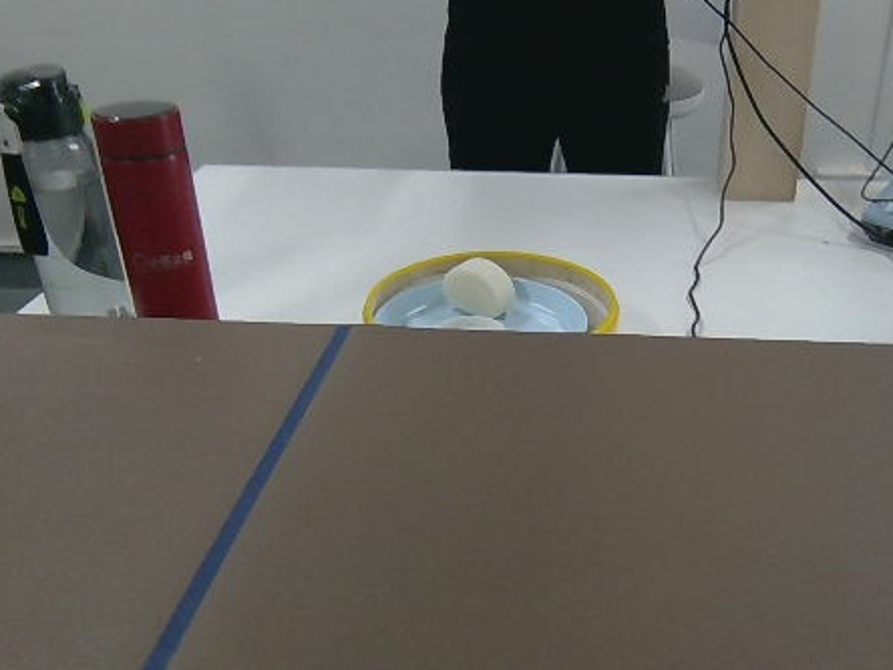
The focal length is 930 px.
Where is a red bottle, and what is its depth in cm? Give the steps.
Pixel: (137, 131)
Endpoints: (115, 221), (195, 205)
Span in the image = sqrt((195 - 115)^2 + (221 - 205)^2) = 82 px
Real span: about 6.1 cm
Distance = focal length * real span / span in the image = 930 * 6.1 / 82 = 69.2 cm
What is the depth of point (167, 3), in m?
2.383
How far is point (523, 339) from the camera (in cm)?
65.4
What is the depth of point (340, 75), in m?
2.482
